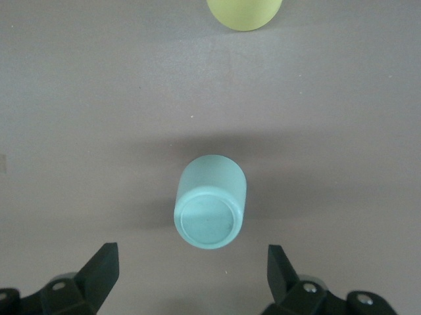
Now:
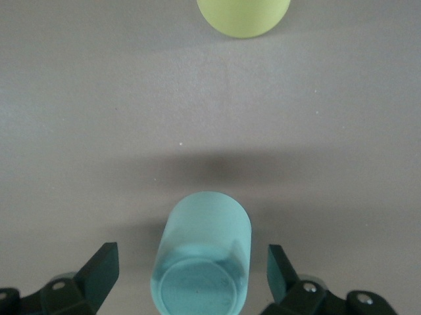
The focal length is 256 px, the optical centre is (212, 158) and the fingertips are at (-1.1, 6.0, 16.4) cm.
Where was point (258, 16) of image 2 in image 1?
[255, 12]
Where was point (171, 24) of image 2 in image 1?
[185, 18]
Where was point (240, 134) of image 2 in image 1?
[239, 109]
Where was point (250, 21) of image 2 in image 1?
[249, 17]
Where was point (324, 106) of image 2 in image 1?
[306, 88]
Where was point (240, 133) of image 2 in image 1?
[239, 109]
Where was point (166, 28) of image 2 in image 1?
[180, 21]
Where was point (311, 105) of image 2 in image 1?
[295, 87]
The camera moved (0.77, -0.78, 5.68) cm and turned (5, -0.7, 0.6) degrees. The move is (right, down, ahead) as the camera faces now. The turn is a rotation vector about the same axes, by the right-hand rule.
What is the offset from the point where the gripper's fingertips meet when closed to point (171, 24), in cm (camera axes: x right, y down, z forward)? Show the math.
Same point in image 1: (185, 18)
Lens distortion: small
Without the rotation = (185, 18) rotated by (-5, 0.7, -0.6) degrees = (188, 46)
Shift in y = 46 - 24 = 22 px
Pixels from centre = 46 - 158 = -112 px
Depth = (focal length * move down - pixels from centre * move ahead) / shift = (256 * (-0.78) - (-112) * 5.68) / 22 = (-199.68 - (-636.16)) / 22 = 436.48 / 22 = 19.8 cm
Right of the camera = (x - centre x) * depth / focal length = (171 - 212) * 19.8 / 256 = -3.2 cm
Down from the camera = (y - centre y) * depth / focal length = (24 - 158) * 19.8 / 256 = -10.4 cm
Offset = (right, down, depth) - fingertips = (-3.2, -10.4, 19.8) - (-1.1, 6.0, 16.4) = (-2.1, -16.4, 3.4) cm
Between the fingers? no
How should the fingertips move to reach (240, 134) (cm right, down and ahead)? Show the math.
Same point in image 1: (239, 109)
Lens distortion: small
Without the rotation = (239, 109) rotated by (-5, 0.7, -0.6) degrees = (241, 131)
Shift in y = 131 - 134 = -3 px, too small to triangulate
Depth ~ 21.0 cm
Right of the camera = (x - centre x) * depth / focal length = (240 - 212) * 21.0 / 256 = 2.3 cm
Down from the camera = (y - centre y) * depth / focal length = (134 - 158) * 21.0 / 256 = -2.0 cm
Offset = (right, down, depth) - fingertips = (2.3, -2.0, 21.0) - (-1.1, 6.0, 16.4) = (3.4, -8.0, 4.6) cm
Between the fingers? no
